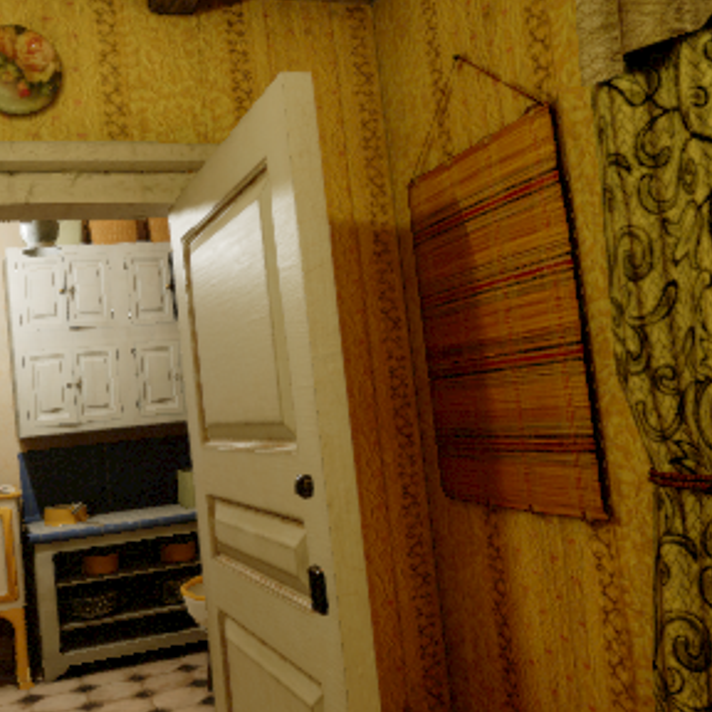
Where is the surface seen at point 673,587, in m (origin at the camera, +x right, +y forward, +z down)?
(0.68, 1.88, 0.51)

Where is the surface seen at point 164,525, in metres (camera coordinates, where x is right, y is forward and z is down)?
(-1.13, 4.46, 0.98)

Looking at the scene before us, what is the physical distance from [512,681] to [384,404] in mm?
997

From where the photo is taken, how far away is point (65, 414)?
174 inches

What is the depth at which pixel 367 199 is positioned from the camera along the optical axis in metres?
3.00

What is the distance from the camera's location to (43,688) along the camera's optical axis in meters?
4.05

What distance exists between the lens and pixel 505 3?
241 cm

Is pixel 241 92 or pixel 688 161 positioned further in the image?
pixel 241 92

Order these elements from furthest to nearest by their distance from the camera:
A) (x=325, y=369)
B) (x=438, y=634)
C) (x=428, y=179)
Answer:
(x=438, y=634) > (x=428, y=179) > (x=325, y=369)

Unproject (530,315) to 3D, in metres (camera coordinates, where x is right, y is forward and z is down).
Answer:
(0.48, 2.37, -0.12)

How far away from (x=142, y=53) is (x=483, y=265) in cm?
137

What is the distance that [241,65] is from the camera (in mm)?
2820

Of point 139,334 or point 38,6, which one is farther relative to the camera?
point 139,334

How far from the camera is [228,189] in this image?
2.10 metres

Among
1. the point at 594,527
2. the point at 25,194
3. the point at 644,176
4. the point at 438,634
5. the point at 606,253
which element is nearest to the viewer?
the point at 644,176

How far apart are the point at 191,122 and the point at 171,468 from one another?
2981 millimetres

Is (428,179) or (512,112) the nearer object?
(512,112)

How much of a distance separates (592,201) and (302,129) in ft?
2.77

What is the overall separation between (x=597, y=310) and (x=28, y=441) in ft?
12.4

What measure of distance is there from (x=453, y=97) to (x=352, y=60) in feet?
1.83

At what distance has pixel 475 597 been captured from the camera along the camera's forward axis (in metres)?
2.77

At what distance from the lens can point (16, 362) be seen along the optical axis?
14.2 feet

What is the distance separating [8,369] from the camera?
4.75m
